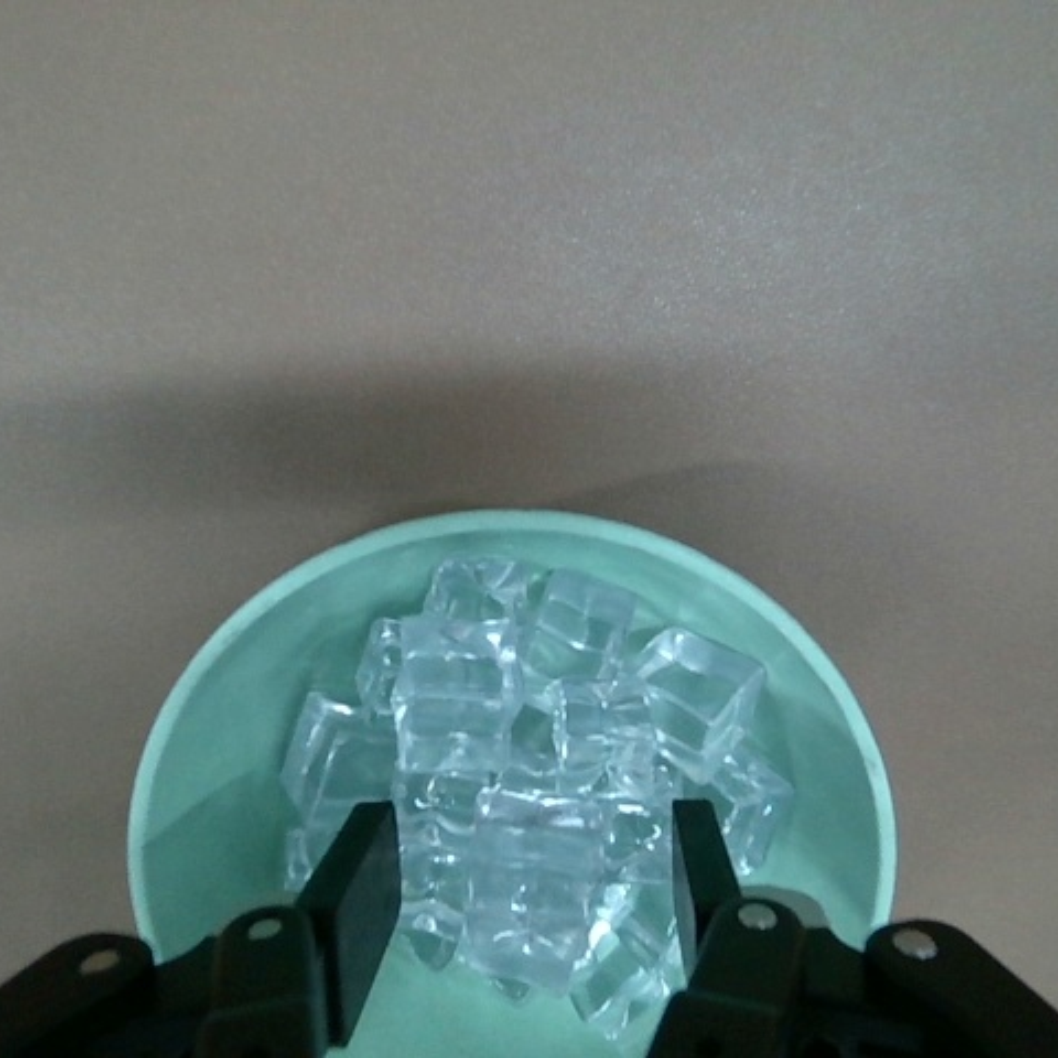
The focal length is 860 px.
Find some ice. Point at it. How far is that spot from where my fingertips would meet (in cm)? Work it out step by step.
Where the fingertips would meet: at (532, 843), depth ≈ 16.4 cm
Ice: at (704, 684), depth ≈ 17.2 cm
Forward = object depth − fingertip depth = 17.2 − 16.4 = 0.8 cm
Right of the fingertips ≈ 3.4 cm
Down from the fingertips ≈ -2.9 cm
Distance = √(forward² + right² + down²) = √(0.8² + 3.4² + (-2.9)²) = 4.5 cm
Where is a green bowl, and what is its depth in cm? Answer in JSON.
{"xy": [210, 816], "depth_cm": 16.2}
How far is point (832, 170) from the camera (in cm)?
17.6
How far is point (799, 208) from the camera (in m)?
0.18
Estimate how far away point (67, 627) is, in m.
0.19
